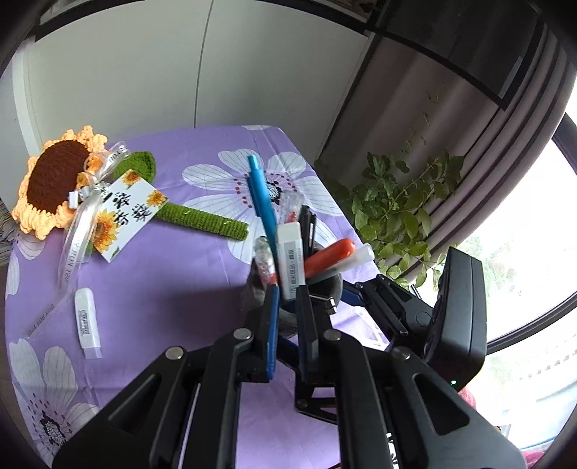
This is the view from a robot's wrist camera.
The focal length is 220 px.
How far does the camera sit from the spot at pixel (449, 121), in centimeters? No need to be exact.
Looks like 46 cm.
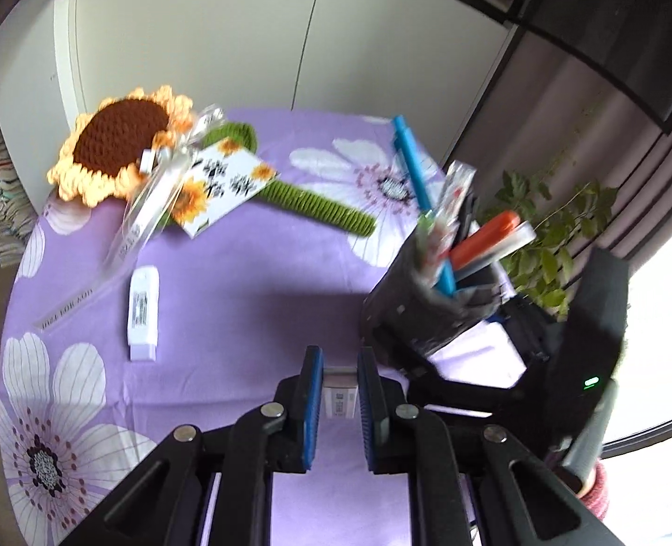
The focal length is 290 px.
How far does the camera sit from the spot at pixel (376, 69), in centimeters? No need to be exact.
Looks like 56 cm.
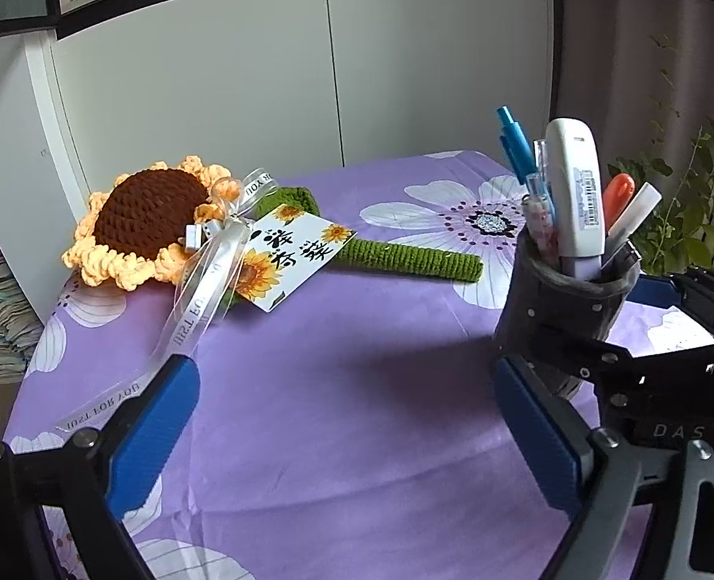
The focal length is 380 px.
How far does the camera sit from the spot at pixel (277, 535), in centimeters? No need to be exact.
Looks like 16 cm.
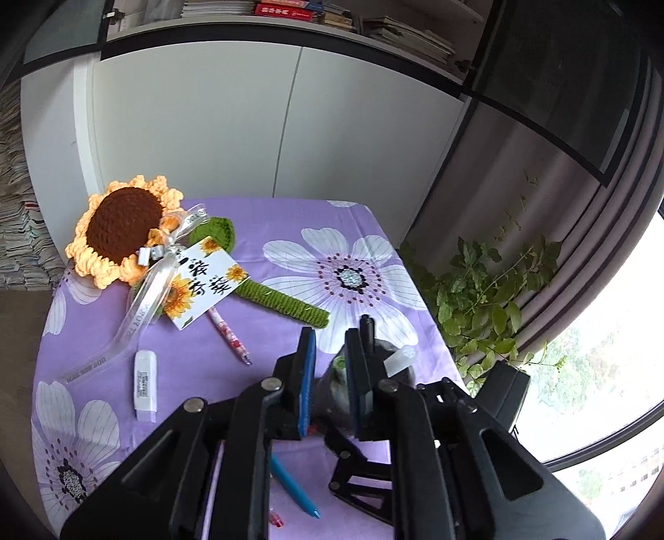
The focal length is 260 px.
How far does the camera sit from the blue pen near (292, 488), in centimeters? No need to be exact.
Looks like 17 cm.
